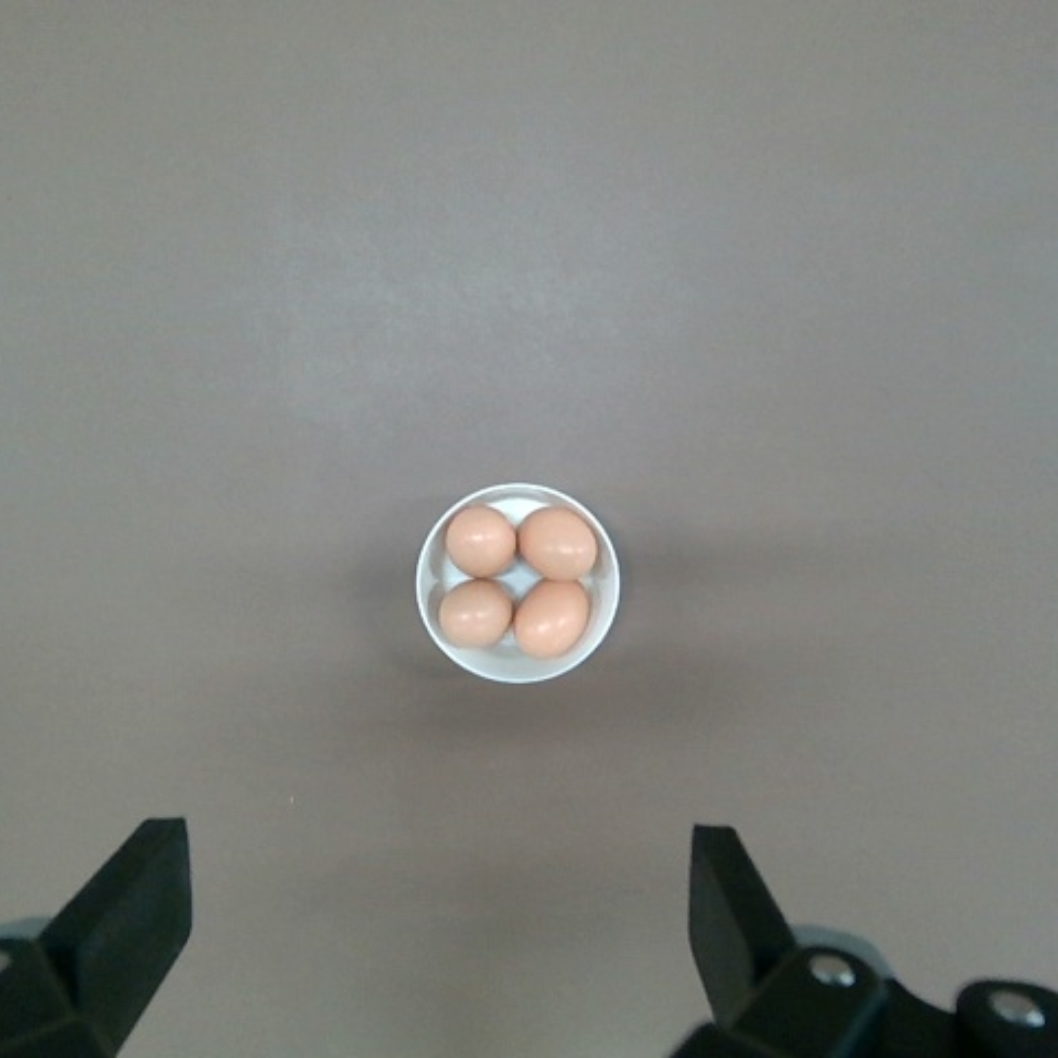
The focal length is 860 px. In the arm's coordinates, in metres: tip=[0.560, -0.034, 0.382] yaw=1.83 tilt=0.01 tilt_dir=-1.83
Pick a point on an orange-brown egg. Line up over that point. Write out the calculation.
Orange-brown egg: at (481, 541)
Spot straight below the gripper: (487, 571)
Gap right in the image ≈ -0.003 m
Gap up in the image ≈ 0.018 m
Image right, in the arm's axes = (cos(yaw), sin(yaw)) = (cos(1.83), sin(1.83)) = (-0.256, 0.967)
Image up, in the arm's axes = (-sin(yaw), cos(yaw)) = (-0.967, -0.256)
Move = gap right × image right + gap up × image up = -0.003 × (-0.256, 0.967) + 0.018 × (-0.967, -0.256) = (-0.017, -0.008) m
New position = tip + move = (0.560, -0.034) + (-0.017, -0.008) = (0.543, -0.042) m
Length of the move = √((-0.017)² + (-0.008)²) = 0.019 m
Lined up already (within 0.02 m)? 0.019 < 0.02, so yes
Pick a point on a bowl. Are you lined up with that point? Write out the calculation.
Bowl: at (501, 662)
Spot straight below the gripper: (487, 571)
Gap right in the image ≈ 0.007 m
Gap up in the image ≈ -0.057 m
Image right, in the arm's axes = (cos(yaw), sin(yaw)) = (cos(1.83), sin(1.83)) = (-0.256, 0.967)
Image up, in the arm's axes = (-sin(yaw), cos(yaw)) = (-0.967, -0.256)
Move = gap right × image right + gap up × image up = 0.007 × (-0.256, 0.967) + (-0.057) × (-0.967, -0.256) = (0.053, 0.021) m
New position = tip + move = (0.560, -0.034) + (0.053, 0.021) = (0.613, -0.013) m
Length of the move = √(0.053² + 0.021²) = 0.057 m
Lined up (within 0.02 m)? 0.057 ≥ 0.02, so no
